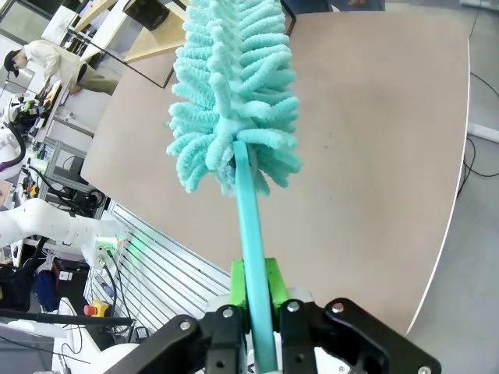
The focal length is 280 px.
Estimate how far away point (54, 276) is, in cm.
187.0
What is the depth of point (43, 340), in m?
2.661
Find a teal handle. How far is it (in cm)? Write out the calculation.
Position in the image: (255, 274)
Opposite edges: (243, 258), (264, 255)
Size in pixels = sqrt((264 - 243)**2 + (258 - 255)**2) = 21 px
True size ~ 1.0 cm
Distance = focal length * true size / size in pixels = 280 * 1.0 / 21 = 13.3 cm
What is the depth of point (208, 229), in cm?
54.4
